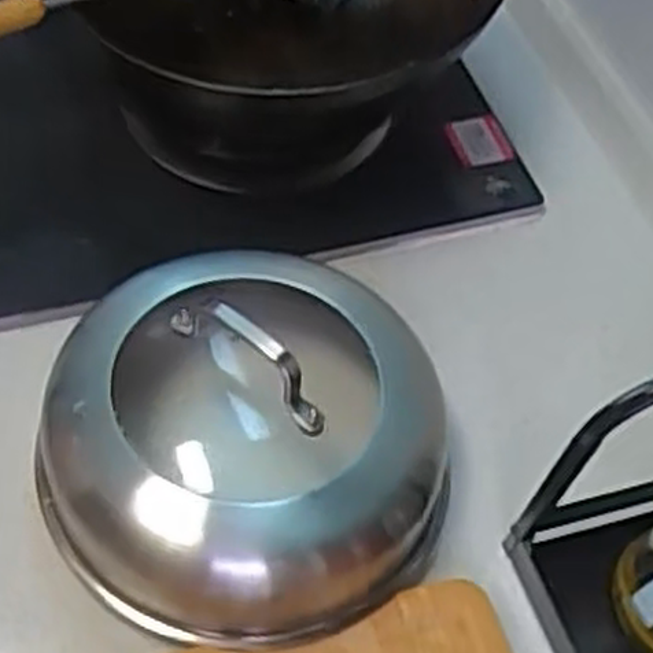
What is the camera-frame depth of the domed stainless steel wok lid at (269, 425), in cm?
60.8
